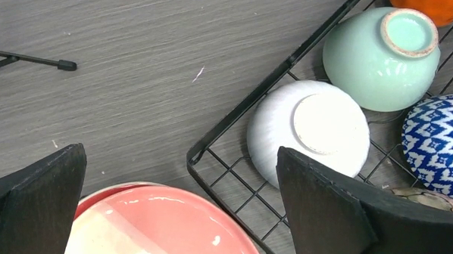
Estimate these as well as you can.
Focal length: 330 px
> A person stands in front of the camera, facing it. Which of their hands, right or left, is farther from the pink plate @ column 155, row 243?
left
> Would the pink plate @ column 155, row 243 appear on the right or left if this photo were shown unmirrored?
left
